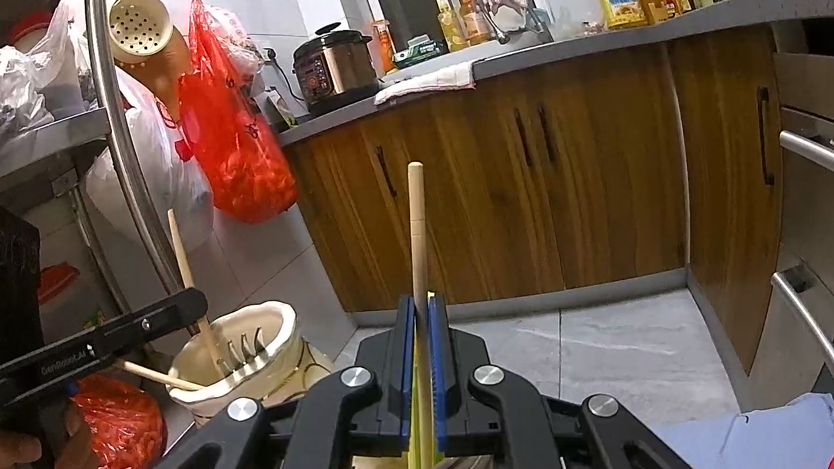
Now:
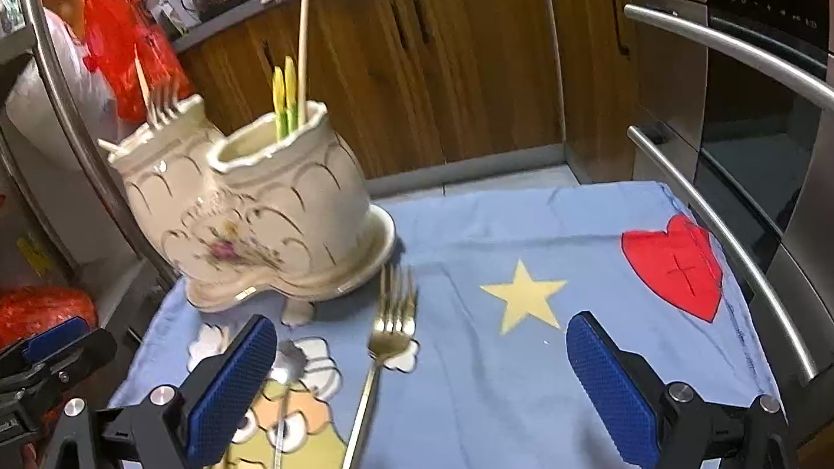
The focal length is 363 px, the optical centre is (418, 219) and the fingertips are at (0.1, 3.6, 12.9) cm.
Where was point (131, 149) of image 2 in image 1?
[214, 393]
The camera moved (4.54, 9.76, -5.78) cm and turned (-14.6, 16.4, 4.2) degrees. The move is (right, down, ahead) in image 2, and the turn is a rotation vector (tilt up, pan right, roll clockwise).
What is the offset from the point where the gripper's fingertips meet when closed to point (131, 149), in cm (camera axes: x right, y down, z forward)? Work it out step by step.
Match in image 1: (214, 393)
Lens distortion: too large to triangulate
Depth ~ 16.3 cm
Right of the camera ~ -17.1 cm
Down from the camera ~ -4.2 cm
Offset = (right, down, depth) - fingertips = (-17.1, -4.2, 16.3) - (0.1, 3.6, 12.9) = (-17.2, -7.8, 3.4) cm
Would the fingertips close on that exact spot? no
